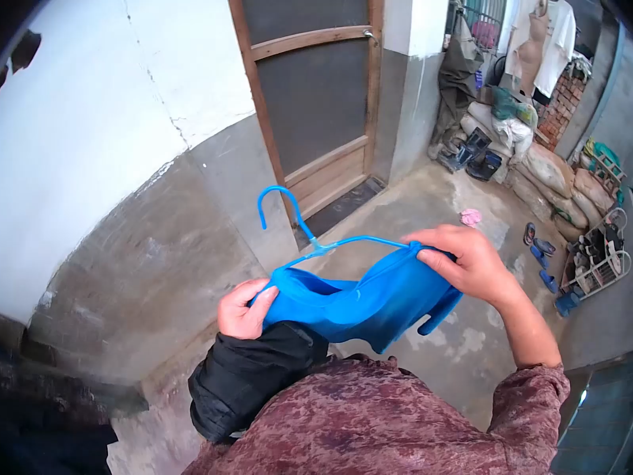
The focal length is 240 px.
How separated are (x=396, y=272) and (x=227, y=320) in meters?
0.229

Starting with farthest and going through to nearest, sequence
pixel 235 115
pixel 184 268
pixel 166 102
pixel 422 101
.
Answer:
1. pixel 422 101
2. pixel 184 268
3. pixel 235 115
4. pixel 166 102

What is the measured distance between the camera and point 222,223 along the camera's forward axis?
0.981m

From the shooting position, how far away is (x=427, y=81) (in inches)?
45.46

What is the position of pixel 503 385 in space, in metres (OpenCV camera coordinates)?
(0.284, 0.221, 0.233)

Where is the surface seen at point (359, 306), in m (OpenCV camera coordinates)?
(0.063, 0.102, 0.344)

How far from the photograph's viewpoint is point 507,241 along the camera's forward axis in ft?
4.975

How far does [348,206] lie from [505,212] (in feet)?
4.540

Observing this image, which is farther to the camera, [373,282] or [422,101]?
[422,101]

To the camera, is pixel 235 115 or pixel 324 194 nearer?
pixel 235 115

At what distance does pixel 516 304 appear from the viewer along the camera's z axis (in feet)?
0.712

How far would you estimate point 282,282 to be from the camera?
304 millimetres

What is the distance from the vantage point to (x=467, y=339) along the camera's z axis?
1212 mm

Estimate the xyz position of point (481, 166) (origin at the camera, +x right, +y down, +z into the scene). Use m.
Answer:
(1.476, -0.667, 1.754)

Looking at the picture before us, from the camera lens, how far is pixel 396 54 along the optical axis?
96.4 centimetres

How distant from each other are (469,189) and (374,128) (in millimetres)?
1032

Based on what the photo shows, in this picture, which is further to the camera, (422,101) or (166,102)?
(422,101)

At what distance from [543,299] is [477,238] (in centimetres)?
180.4

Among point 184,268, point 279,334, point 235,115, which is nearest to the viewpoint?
point 279,334

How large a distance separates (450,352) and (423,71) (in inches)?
67.39

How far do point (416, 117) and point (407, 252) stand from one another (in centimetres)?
147.0

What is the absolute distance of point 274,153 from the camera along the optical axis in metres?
1.118

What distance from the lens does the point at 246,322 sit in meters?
0.298
